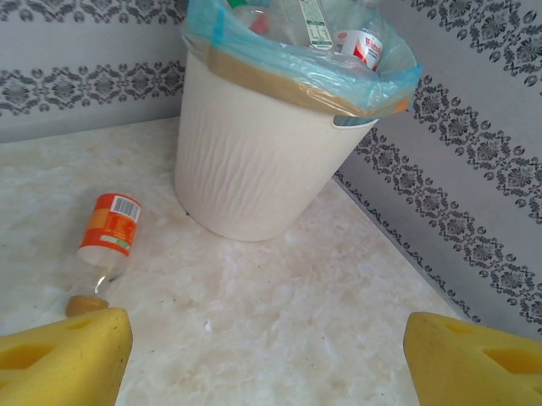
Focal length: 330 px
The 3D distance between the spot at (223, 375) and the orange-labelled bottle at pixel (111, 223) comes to 8.7 in.
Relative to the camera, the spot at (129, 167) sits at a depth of 20.9 in.
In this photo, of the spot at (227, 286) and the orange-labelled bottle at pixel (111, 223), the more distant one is the spot at (227, 286).
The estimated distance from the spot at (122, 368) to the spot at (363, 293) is 19.1 in.
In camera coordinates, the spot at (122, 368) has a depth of 3.6 in.
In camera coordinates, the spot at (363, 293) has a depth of 20.6 in.
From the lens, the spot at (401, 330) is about 19.9 in away.
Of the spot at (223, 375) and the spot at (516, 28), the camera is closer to the spot at (223, 375).
